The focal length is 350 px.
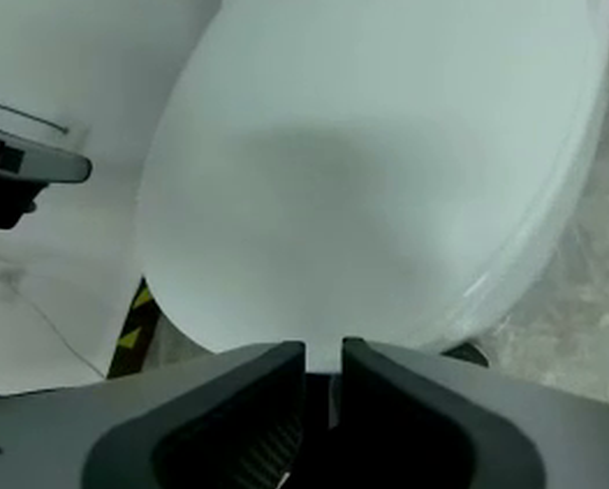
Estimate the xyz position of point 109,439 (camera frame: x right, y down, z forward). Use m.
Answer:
(-0.037, 0.039, 0.061)

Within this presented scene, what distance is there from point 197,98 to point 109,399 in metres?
0.28

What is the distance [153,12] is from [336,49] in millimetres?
716

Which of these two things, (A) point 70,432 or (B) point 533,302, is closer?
(A) point 70,432

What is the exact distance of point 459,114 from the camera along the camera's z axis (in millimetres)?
167

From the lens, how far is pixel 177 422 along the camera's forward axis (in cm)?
6.9

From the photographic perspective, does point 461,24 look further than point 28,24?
No

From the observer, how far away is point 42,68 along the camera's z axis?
1.740ft

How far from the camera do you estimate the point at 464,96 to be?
16.7 centimetres

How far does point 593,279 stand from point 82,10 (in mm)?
1046

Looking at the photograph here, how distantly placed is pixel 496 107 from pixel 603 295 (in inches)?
18.02

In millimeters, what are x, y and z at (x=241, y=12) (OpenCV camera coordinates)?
(-64, -222, 289)

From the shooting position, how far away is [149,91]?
726mm

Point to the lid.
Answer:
(383, 105)

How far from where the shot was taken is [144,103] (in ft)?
2.38

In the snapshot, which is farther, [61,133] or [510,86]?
[61,133]

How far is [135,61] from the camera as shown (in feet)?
2.22

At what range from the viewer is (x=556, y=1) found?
143 mm
